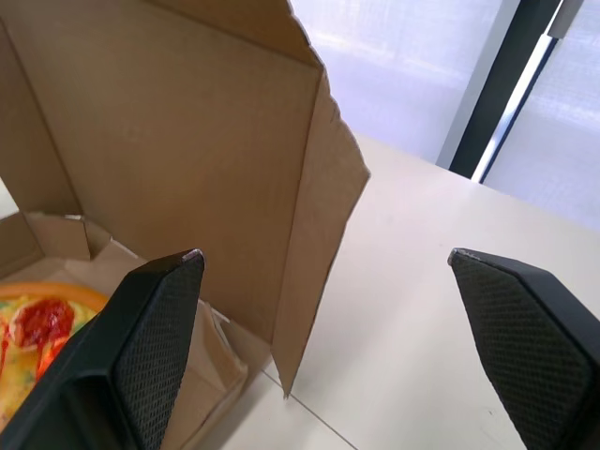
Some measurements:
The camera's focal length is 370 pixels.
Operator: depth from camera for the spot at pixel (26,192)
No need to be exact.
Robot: Roughly 26 centimeters from the viewpoint.
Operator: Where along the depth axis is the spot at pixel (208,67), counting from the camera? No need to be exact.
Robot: That's 13 centimeters.
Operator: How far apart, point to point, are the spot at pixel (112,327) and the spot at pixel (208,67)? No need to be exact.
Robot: It comes to 10 centimeters.
